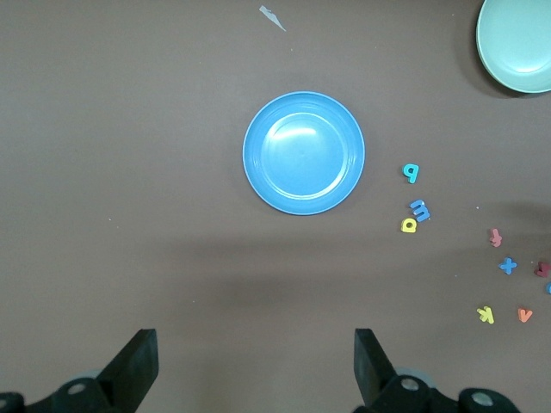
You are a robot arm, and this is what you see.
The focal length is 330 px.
The blue plate located at (303,145) is at a depth of 552 millimetres.
For the fingers to line up with the blue plate located at (303,145), the hand should shift 51 millimetres to the right.
